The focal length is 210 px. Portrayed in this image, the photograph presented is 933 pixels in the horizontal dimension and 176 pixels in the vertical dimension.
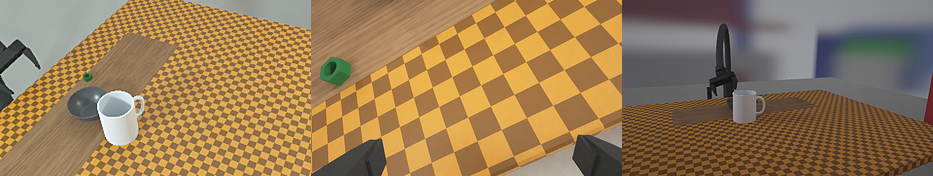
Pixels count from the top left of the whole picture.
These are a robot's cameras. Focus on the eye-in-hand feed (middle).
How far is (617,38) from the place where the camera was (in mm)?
146

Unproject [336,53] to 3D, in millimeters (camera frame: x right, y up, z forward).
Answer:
(-148, 40, 244)

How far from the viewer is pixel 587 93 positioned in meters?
0.14

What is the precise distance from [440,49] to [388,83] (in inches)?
2.32

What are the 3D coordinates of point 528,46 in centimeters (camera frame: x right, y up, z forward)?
(4.9, 3.2, 16.6)

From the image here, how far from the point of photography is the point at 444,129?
0.17 m

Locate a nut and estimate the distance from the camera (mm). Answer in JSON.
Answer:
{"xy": [339, 73], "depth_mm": 212}

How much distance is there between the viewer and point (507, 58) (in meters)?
0.17

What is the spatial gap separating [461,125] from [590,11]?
0.422 ft

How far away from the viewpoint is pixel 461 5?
0.20 metres

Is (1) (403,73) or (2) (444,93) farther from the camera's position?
(1) (403,73)

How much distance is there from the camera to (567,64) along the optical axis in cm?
15.1

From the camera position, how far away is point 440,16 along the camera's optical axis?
20.9 centimetres

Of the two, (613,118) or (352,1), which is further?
(352,1)

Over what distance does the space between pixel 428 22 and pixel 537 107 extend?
134 mm

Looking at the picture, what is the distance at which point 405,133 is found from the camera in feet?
0.58
